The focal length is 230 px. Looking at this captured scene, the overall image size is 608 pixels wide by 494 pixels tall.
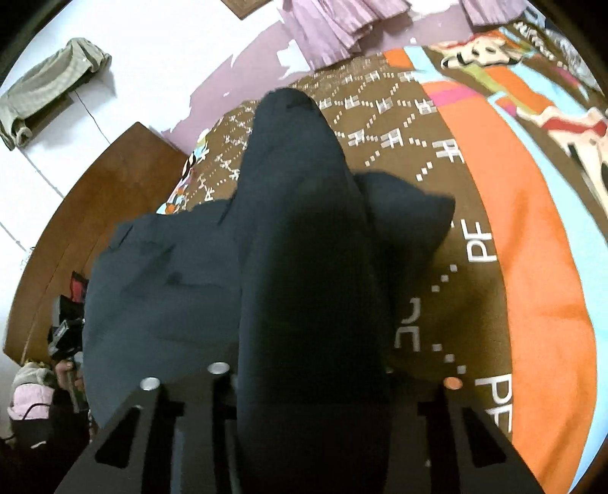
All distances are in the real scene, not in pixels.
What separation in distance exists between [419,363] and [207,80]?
4.416 feet

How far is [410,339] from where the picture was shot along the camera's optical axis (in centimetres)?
11.2

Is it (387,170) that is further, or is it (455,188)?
(387,170)

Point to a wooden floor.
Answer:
[95, 198]

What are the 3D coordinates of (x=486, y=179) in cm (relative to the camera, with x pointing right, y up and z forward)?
(14.8, 6.8, 13.3)

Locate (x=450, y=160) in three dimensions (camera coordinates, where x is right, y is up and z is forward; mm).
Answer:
(130, 90, 159)

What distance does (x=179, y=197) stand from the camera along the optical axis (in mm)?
770

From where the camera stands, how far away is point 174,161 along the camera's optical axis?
1.184 m

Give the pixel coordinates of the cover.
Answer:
(532, 266)

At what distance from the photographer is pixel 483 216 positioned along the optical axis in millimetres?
125

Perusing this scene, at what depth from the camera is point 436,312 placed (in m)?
0.113

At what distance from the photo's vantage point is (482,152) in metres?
0.143

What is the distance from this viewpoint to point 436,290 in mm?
119

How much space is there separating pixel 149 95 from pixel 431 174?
60.60 inches

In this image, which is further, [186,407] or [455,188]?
[455,188]

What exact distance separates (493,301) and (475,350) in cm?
3.0

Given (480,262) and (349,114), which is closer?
(480,262)

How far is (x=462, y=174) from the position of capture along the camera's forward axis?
147mm

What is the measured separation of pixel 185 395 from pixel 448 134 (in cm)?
27.9
